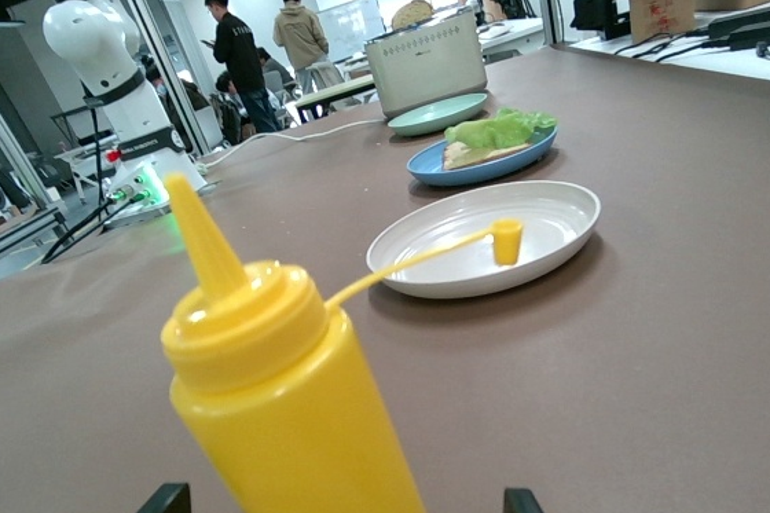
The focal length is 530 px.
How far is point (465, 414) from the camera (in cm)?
29.0
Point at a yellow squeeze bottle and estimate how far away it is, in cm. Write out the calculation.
Position in the image: (275, 392)
Edges: (201, 446), (375, 384)
Span in the image = sqrt((375 - 201)**2 + (446 - 384)**2) = 185 px
Physical span ~ 4.2 cm
Depth = focal length * physical span / span in the image = 530 * 4.2 / 185 = 12.0 cm
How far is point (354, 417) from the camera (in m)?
0.12
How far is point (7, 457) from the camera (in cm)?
39.8
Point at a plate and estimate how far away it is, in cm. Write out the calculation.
Position in the image: (428, 123)
Edges: (395, 130), (485, 100)
Span in the image = sqrt((485 - 395)**2 + (130 - 100)**2) = 95 px
Physical span ~ 17.5 cm
Depth = focal length * physical span / span in the image = 530 * 17.5 / 95 = 97.6 cm
